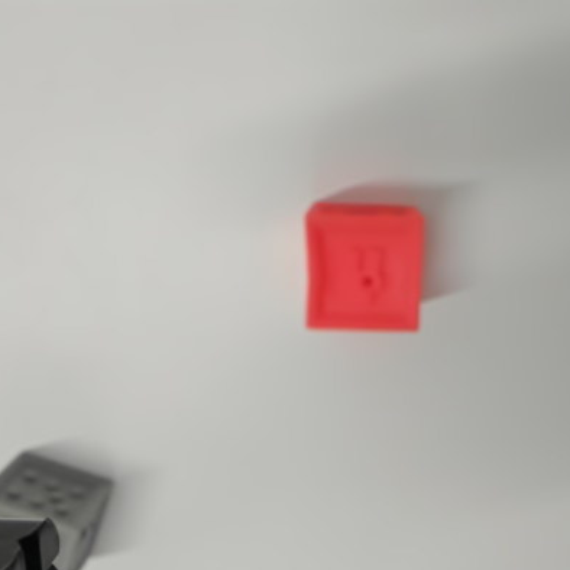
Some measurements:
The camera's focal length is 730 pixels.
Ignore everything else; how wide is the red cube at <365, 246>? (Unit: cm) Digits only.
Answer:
5.2
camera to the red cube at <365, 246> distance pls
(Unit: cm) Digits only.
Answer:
33.5
